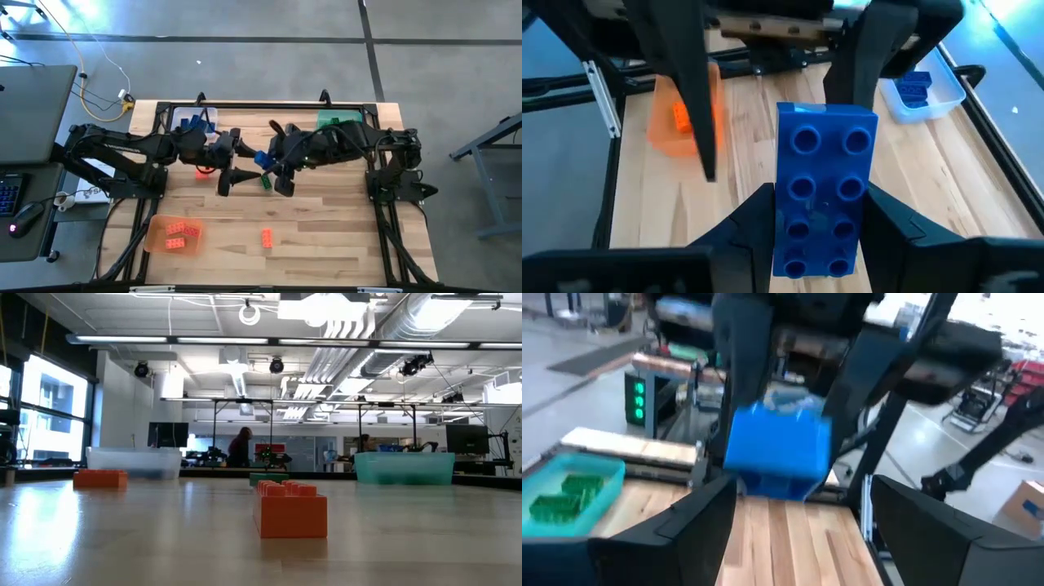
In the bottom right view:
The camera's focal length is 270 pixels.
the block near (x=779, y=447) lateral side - left
